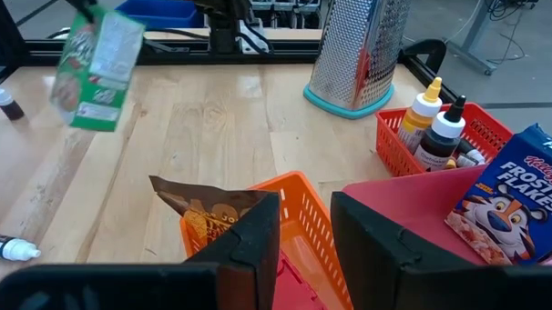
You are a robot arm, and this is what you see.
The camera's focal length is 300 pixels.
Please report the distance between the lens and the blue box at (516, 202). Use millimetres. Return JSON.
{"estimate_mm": 243}
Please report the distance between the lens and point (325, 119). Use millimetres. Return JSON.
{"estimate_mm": 448}
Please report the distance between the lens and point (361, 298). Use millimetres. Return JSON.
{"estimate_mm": 79}
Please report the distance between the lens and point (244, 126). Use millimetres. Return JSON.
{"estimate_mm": 424}
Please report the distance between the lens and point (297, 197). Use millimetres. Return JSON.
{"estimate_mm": 275}
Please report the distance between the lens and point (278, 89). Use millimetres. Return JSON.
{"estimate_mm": 503}
